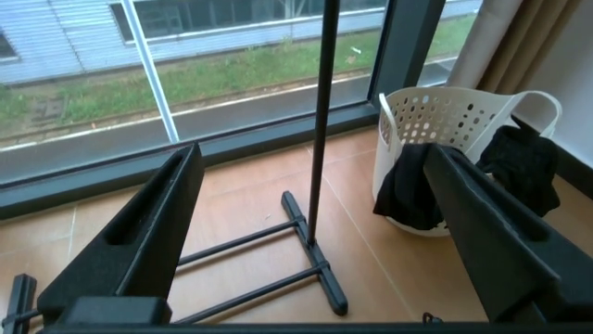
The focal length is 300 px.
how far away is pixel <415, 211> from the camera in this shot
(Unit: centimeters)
70.1 centimeters
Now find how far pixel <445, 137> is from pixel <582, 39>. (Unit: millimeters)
512 millimeters
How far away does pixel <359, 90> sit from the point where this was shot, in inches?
51.7 inches
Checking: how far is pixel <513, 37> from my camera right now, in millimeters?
941 millimeters
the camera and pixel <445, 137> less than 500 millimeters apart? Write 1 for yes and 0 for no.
0
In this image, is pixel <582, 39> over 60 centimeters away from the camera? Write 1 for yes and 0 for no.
1
